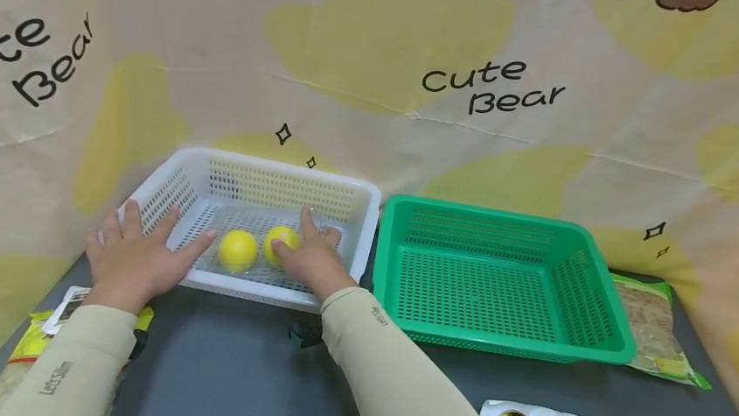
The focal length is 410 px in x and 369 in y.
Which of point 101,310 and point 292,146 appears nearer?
point 101,310

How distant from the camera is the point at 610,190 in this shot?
649 millimetres

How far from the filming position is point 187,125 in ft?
2.176

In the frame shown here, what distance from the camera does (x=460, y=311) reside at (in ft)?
2.161

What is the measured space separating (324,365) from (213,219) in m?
0.344

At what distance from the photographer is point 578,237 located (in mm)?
687

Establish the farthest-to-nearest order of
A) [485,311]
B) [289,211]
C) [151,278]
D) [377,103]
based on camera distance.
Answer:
[289,211] > [485,311] > [377,103] > [151,278]

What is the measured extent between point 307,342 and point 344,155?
331 millimetres

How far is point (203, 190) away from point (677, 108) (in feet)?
2.421

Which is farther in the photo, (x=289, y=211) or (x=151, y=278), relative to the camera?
(x=289, y=211)

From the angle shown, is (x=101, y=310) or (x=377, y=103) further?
(x=377, y=103)

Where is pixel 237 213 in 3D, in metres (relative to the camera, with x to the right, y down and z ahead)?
(-0.238, 0.012, 0.745)

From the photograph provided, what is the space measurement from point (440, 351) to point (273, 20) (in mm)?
545

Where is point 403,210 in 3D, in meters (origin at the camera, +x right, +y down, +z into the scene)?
(0.057, 0.004, 0.690)

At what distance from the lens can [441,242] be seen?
735 millimetres

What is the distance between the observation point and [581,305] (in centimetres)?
64.0

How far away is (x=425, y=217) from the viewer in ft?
2.294

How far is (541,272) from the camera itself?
73.4cm

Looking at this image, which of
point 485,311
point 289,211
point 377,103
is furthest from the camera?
point 289,211

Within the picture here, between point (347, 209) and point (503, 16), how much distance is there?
1.322 ft

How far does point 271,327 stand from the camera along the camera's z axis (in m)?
0.614

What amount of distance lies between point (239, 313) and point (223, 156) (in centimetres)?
29.2

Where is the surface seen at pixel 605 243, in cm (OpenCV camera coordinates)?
(42.2, 7.0, 72.9)
